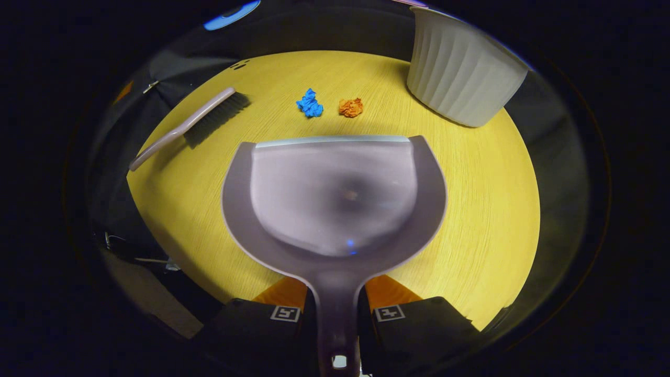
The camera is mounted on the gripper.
Depth of point column 223, row 190 from the viewer?
Answer:
around 0.128 metres
Give me the range from the camera to point column 276, row 78.
Answer:
around 0.290 metres
I'm trying to tell which is farther from the camera, point column 361, row 195 or point column 221, row 152.
Answer:
point column 221, row 152
What distance separates point column 221, row 152 from point column 265, row 106?
Answer:
around 0.120 metres
Camera-to-point column 265, row 106 range?
Answer:
around 0.244 metres
